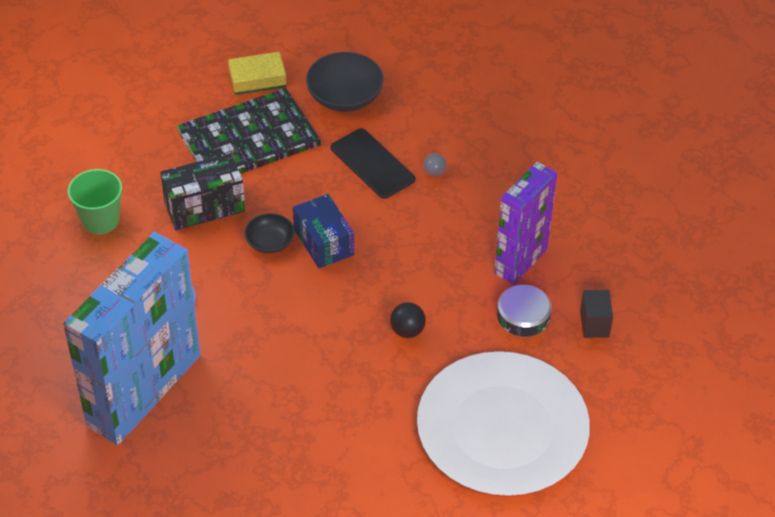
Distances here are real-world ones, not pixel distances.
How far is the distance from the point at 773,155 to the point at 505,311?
2.015 ft

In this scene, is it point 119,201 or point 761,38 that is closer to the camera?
point 119,201

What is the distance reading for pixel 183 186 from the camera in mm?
2719

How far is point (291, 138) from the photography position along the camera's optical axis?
2.883 metres

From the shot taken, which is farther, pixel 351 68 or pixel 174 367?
pixel 351 68

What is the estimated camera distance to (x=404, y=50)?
3048 mm

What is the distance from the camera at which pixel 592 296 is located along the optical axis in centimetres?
261.6

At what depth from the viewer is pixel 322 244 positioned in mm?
2673

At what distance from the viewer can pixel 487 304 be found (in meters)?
2.672

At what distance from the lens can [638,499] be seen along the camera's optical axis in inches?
96.11

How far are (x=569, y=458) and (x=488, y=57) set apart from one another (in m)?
0.880

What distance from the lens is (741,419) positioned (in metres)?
2.534

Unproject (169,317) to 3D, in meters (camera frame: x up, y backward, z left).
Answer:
(-0.086, -2.450, 0.321)

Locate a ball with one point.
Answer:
[408,320]

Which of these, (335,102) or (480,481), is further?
(335,102)

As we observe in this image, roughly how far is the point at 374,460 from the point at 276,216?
0.494 metres

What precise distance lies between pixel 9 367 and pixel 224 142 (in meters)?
0.563

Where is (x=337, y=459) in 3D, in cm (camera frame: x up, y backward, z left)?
(-29.9, -248.0, 7.4)
